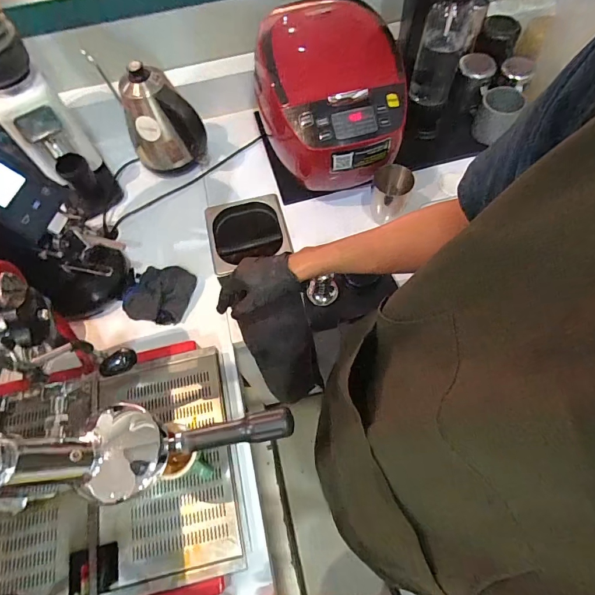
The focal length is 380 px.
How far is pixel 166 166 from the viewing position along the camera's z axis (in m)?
0.83

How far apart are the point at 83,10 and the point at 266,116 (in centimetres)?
47.5

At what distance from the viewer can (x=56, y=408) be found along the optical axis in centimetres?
40.4

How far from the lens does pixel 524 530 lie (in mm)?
265

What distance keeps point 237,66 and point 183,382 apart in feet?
2.33

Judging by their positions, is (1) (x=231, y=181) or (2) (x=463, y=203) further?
(1) (x=231, y=181)

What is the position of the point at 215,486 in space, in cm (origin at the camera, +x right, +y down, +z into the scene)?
(-10.8, 25.0, 50.4)

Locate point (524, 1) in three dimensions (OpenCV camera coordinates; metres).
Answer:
(0.551, -0.718, 0.920)

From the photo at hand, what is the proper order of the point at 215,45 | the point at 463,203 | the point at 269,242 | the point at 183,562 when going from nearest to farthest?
the point at 463,203 < the point at 183,562 < the point at 269,242 < the point at 215,45

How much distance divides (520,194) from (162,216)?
0.70 meters

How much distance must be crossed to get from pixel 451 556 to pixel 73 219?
2.186ft

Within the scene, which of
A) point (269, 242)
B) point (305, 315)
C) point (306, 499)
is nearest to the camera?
point (305, 315)

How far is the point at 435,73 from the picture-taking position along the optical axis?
78.5 cm

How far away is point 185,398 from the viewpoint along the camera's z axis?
1.834 feet

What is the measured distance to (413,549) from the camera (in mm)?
360

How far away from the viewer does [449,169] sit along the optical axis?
82.0cm

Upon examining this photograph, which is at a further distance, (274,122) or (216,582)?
(274,122)

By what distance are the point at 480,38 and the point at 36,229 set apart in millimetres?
959

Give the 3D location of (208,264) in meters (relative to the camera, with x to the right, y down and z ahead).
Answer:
(-0.175, -0.066, 0.748)

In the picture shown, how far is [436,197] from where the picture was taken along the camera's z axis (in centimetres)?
78.8

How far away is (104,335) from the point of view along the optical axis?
2.314 feet

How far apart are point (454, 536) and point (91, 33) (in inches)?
41.66

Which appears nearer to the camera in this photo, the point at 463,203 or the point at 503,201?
the point at 503,201
